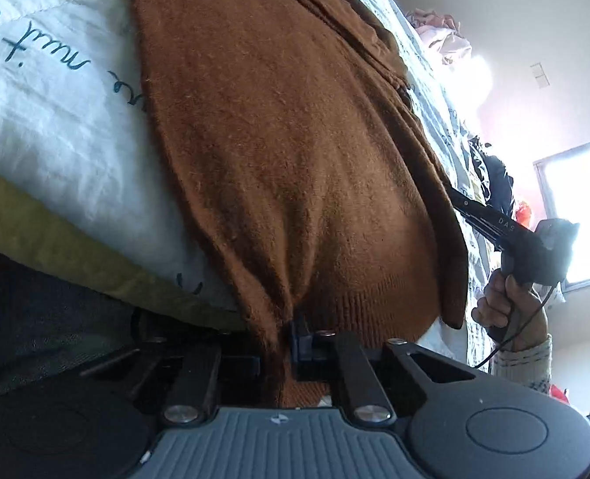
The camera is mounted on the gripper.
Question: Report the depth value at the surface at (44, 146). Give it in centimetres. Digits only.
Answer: 7.3

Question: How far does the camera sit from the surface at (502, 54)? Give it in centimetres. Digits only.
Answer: 170.3

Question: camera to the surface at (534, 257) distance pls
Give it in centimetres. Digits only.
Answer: 30.0

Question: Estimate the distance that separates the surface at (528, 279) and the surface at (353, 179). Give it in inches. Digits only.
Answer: 10.6

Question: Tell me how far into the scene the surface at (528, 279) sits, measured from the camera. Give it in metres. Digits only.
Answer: 0.306

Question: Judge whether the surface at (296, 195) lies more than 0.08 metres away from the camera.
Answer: Yes

